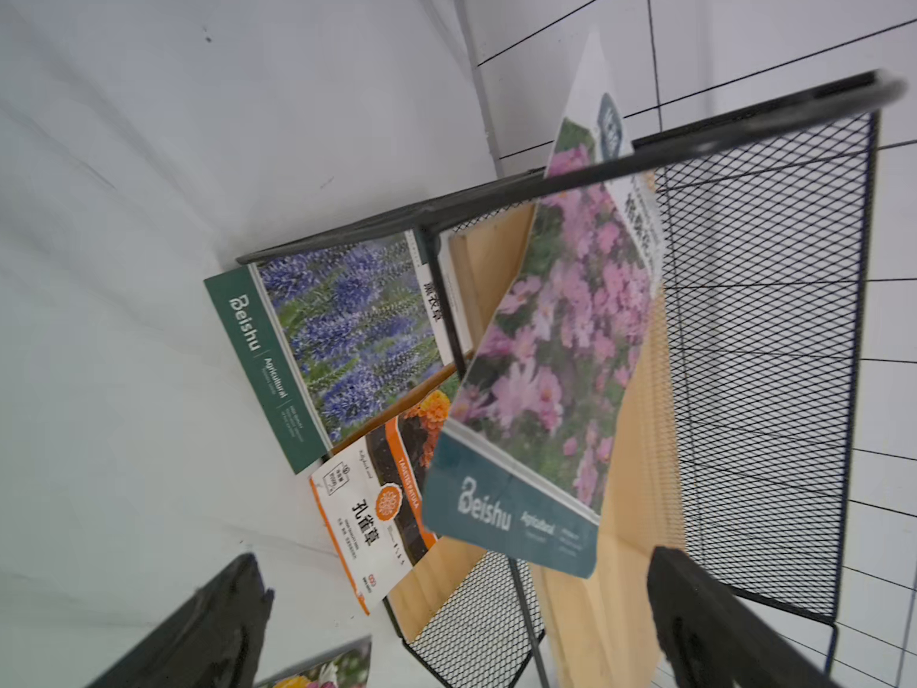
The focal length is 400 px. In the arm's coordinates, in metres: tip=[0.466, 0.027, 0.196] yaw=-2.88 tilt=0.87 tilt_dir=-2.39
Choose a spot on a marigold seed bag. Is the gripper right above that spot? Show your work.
Marigold seed bag: pixel (383, 507)
Going straight down, the gripper lands at: (205, 414)
Gap right in the picture ≈ 0.108 m
Gap up in the picture ≈ -0.085 m
Picture right, in the arm's axes = (cos(yaw), sin(yaw)) = (cos(-2.88), sin(-2.88)) = (-0.966, -0.259)
Picture up, in the arm's axes = (-sin(yaw), cos(yaw)) = (0.259, -0.966)
Move = gap right × picture right + gap up × picture up = 0.108 × (-0.966, -0.259) + (-0.085) × (0.259, -0.966) = (-0.126, 0.054) m
New position = tip + move = (0.466, 0.027) + (-0.126, 0.054) = (0.340, 0.081) m
Distance to move = √((-0.126)² + 0.054²) = 0.137 m
Lined up (within 0.02 m)? 0.137 ≥ 0.02, so no
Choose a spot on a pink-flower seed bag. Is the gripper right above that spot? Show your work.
Pink-flower seed bag: pixel (556, 366)
Going straight down, the gripper lands at: (205, 414)
Gap right in the picture ≈ 0.061 m
Gap up in the picture ≈ 0.038 m
Picture right, in the arm's axes = (cos(yaw), sin(yaw)) = (cos(-2.88), sin(-2.88)) = (-0.966, -0.259)
Picture up, in the arm's axes = (-sin(yaw), cos(yaw)) = (0.259, -0.966)
Move = gap right × picture right + gap up × picture up = 0.061 × (-0.966, -0.259) + 0.038 × (0.259, -0.966) = (-0.049, -0.053) m
New position = tip + move = (0.466, 0.027) + (-0.049, -0.053) = (0.417, -0.026) m
Distance to move = √((-0.049)² + (-0.053)²) = 0.072 m
Lined up (within 0.02 m)? 0.072 ≥ 0.02, so no
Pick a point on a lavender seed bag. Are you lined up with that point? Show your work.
Lavender seed bag: pixel (347, 335)
Going straight down, the gripper lands at: (205, 414)
Gap right in the picture ≈ 0.087 m
Gap up in the picture ≈ 0.036 m
Picture right, in the arm's axes = (cos(yaw), sin(yaw)) = (cos(-2.88), sin(-2.88)) = (-0.966, -0.259)
Picture up, in the arm's axes = (-sin(yaw), cos(yaw)) = (0.259, -0.966)
Move = gap right × picture right + gap up × picture up = 0.087 × (-0.966, -0.259) + 0.036 × (0.259, -0.966) = (-0.075, -0.057) m
New position = tip + move = (0.466, 0.027) + (-0.075, -0.057) = (0.391, -0.030) m
Distance to move = √((-0.075)² + (-0.057)²) = 0.094 m
Lined up (within 0.02 m)? 0.094 ≥ 0.02, so no
